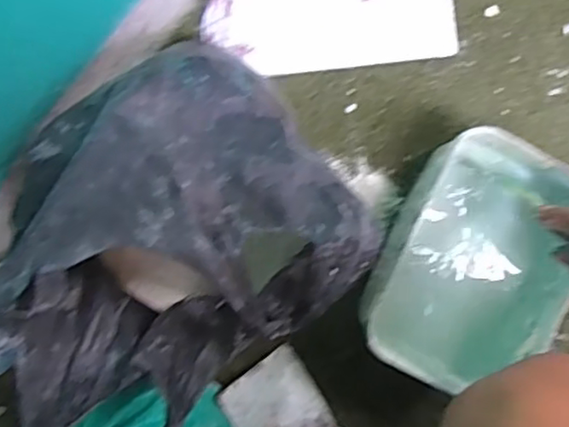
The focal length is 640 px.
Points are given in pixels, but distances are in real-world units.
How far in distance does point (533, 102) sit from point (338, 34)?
0.188 m

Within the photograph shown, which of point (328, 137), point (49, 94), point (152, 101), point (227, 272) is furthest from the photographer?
point (328, 137)

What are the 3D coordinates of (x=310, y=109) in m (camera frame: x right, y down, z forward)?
(0.023, -0.091, 0.559)

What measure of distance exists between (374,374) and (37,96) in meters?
0.364

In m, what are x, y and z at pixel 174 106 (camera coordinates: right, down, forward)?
(-0.077, -0.075, 0.454)

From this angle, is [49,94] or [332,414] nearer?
[49,94]

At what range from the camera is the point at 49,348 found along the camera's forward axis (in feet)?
1.421

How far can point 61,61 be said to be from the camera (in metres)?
0.493

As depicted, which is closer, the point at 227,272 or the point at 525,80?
the point at 227,272

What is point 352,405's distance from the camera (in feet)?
1.896

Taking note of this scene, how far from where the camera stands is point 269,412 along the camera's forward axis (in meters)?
0.548

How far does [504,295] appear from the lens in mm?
540

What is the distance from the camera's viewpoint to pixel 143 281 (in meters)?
0.528

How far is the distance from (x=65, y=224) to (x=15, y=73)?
0.128m

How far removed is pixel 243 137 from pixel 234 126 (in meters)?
0.011

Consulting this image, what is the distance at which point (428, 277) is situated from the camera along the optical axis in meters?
0.552

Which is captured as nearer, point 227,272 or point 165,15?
point 227,272

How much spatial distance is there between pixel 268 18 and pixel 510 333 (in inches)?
13.37

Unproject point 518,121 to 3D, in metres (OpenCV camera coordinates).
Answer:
(0.211, -0.083, 0.569)

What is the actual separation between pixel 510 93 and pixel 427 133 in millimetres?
82

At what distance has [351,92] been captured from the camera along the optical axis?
22.15 inches

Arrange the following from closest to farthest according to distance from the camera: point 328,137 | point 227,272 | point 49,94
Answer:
point 227,272
point 49,94
point 328,137

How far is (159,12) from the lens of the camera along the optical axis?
1.844 feet
